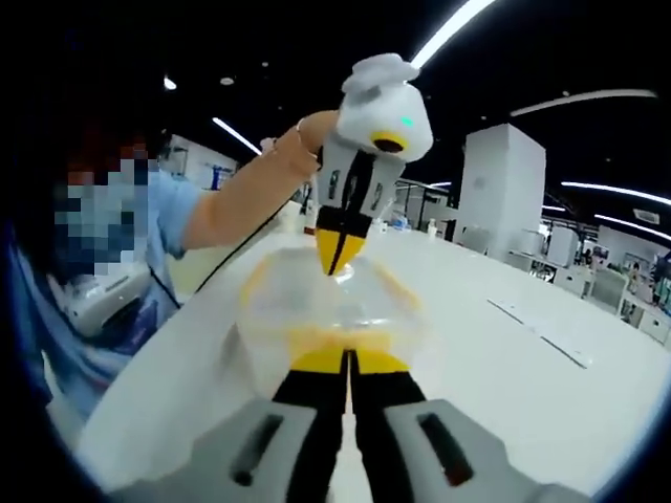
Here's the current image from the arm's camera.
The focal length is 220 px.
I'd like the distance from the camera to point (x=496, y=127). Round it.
Around 2.3 metres.
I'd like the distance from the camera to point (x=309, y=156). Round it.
Around 0.2 metres.
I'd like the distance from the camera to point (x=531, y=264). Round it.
Around 2.2 metres.
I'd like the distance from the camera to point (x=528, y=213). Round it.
Around 2.4 metres.
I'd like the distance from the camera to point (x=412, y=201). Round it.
Around 4.8 metres.
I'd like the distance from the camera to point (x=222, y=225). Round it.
Around 0.3 metres.
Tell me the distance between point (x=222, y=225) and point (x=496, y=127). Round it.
Estimated: 3.6 metres.
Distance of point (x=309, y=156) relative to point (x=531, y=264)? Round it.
Roughly 3.2 metres.
